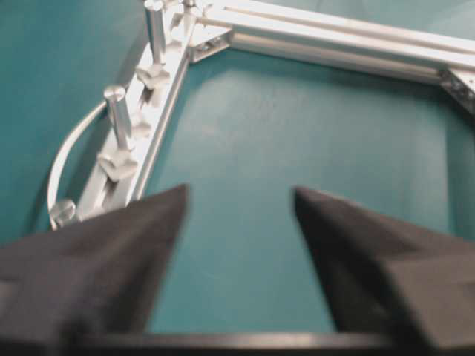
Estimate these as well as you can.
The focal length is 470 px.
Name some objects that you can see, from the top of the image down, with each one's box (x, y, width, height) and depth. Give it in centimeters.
- silver metal peg: [144, 0, 22, 65]; 34.6 cm
- metal corner bracket: [48, 0, 427, 228]; 38.4 cm
- silver metal peg: [104, 85, 30, 66]; 27.4 cm
- white cable: [47, 101, 59, 129]; 34.2 cm
- silver metal peg: [50, 200, 29, 27]; 23.1 cm

